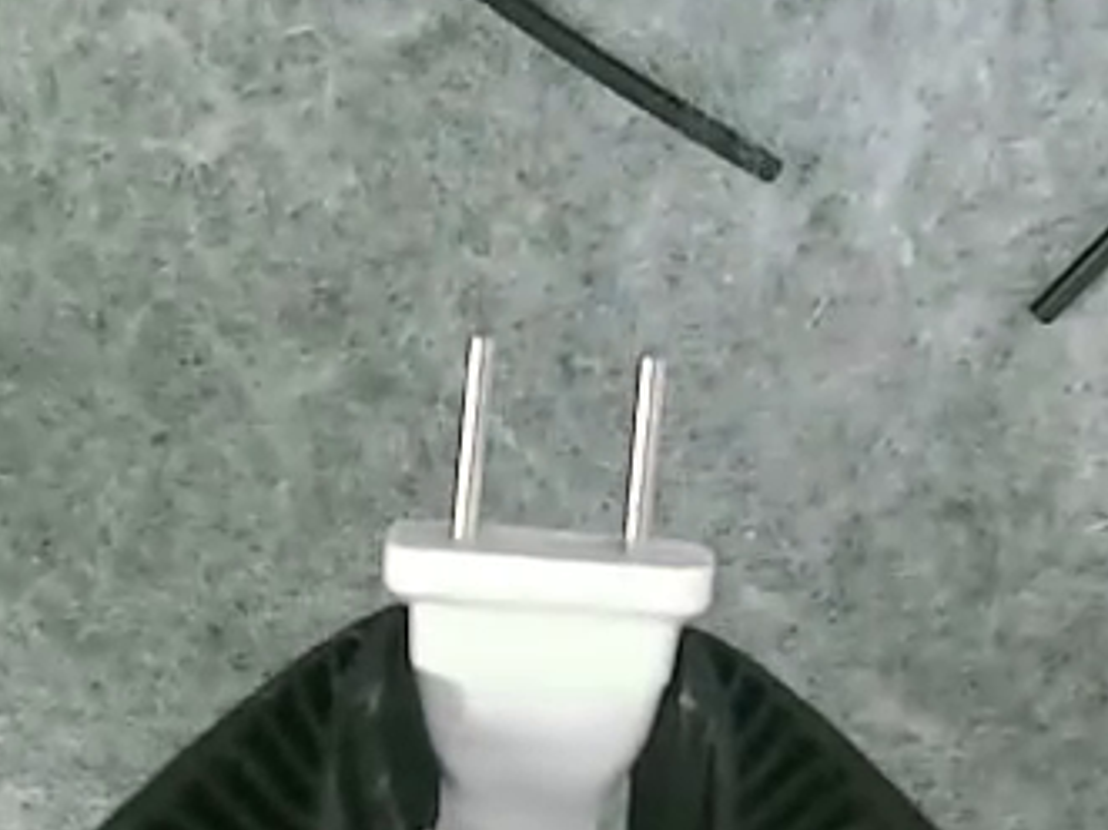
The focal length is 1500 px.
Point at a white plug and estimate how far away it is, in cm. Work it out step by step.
Location: (540, 630)
Opposite edges: (409, 637), (652, 723)
Span in the image = sqrt((652 - 409)**2 + (723 - 637)**2) = 258 px
Actual span ~ 2.1 cm
Distance = focal length * actual span / span in the image = 1500 * 2.1 / 258 = 12.2 cm
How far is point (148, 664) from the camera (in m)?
0.228
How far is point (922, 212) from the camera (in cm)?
18.5
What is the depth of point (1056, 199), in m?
0.182
